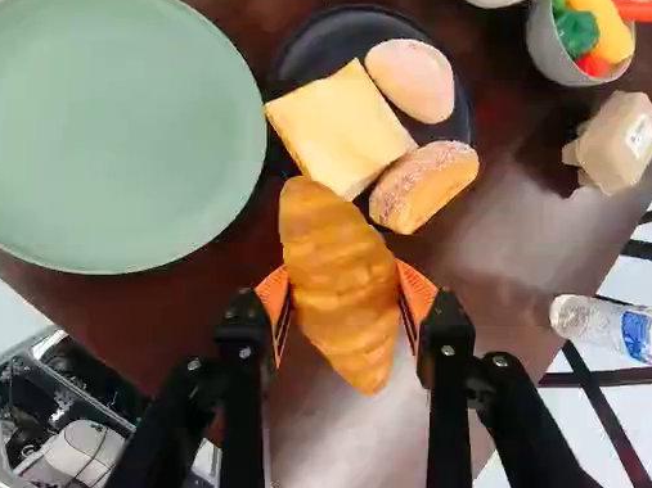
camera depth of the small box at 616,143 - 15.8 inches
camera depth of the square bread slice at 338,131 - 12.0 inches
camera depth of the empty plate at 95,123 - 10.6 inches
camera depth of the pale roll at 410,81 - 12.7 inches
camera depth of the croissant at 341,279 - 6.3 inches
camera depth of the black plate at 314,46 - 13.0 inches
